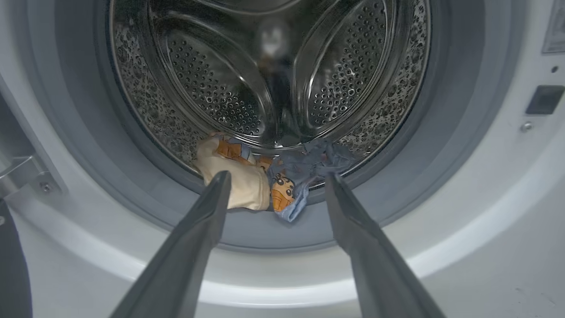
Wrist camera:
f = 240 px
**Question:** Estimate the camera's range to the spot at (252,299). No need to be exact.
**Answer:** 0.28 m

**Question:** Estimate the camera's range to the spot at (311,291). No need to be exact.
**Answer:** 0.28 m

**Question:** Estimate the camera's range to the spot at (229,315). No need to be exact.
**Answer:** 0.28 m

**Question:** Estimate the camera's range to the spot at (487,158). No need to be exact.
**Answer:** 0.16 m

